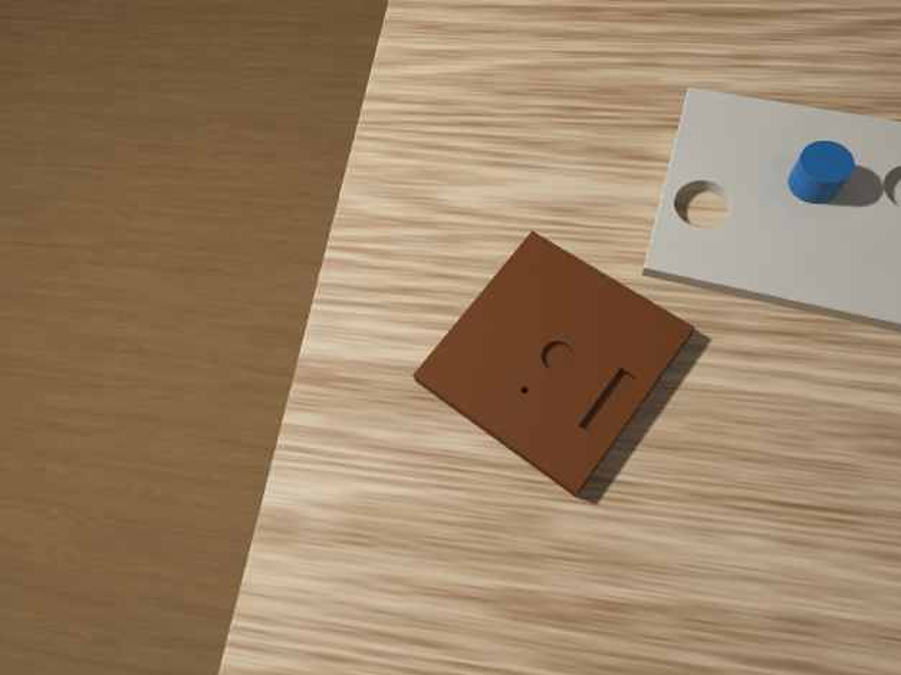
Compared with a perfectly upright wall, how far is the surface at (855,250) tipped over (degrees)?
90
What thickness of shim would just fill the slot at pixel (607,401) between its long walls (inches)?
0.4
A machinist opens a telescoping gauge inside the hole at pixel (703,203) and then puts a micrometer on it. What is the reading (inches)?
1.4
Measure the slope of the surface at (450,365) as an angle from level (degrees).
0
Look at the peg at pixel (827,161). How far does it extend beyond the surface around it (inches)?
0.8
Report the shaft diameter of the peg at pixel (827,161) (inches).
1.2
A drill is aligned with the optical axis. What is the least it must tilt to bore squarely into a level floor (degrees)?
24
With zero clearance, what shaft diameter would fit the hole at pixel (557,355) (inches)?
0.7
